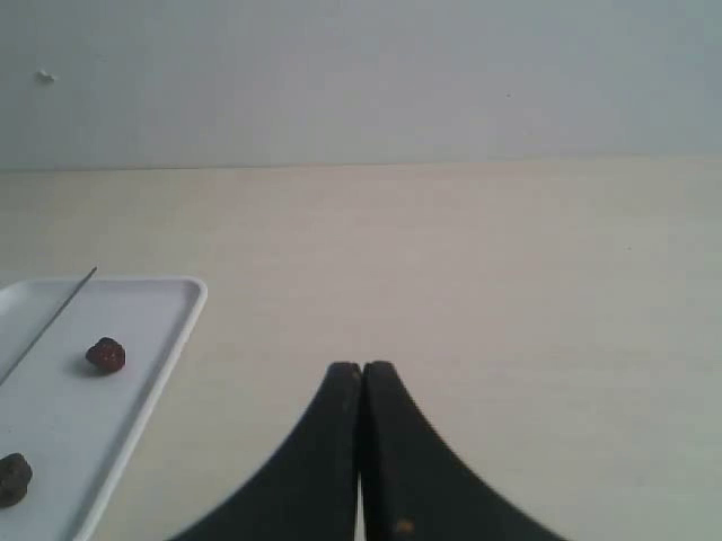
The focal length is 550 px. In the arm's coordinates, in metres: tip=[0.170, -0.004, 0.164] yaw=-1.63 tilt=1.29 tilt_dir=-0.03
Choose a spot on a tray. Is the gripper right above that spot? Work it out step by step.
Tray: pixel (76, 422)
Spot straight below the gripper: below the picture
Offset right in the picture: about -0.202 m
Offset up in the picture: about 0.149 m
Picture right, in the arm's axes = (cos(yaw), sin(yaw)) = (cos(-1.63), sin(-1.63)) = (-0.059, -0.998)
Picture up, in the arm's axes = (-sin(yaw), cos(yaw)) = (0.998, -0.059)
Move = offset right * picture right + offset up * picture up = -0.202 * (-0.059, -0.998) + 0.149 * (0.998, -0.059) = (0.161, 0.193) m
New position = tip + move = (0.170, -0.004) + (0.161, 0.193) = (0.331, 0.189) m
Length of the move = sqrt(0.161^2 + 0.193^2) = 0.251 m
Lined up (within 0.02 m)? 0.251 >= 0.02, so no
